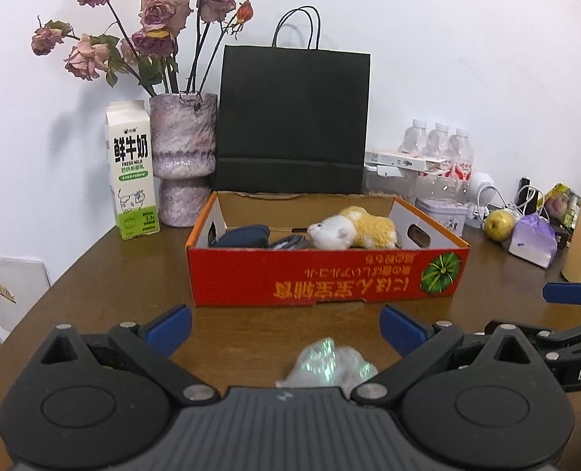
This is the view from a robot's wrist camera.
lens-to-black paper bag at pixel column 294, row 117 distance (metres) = 0.462
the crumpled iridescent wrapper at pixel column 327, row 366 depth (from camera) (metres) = 0.170
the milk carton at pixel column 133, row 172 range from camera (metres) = 0.425
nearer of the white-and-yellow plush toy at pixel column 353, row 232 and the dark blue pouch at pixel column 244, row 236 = dark blue pouch
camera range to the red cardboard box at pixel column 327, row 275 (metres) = 0.300
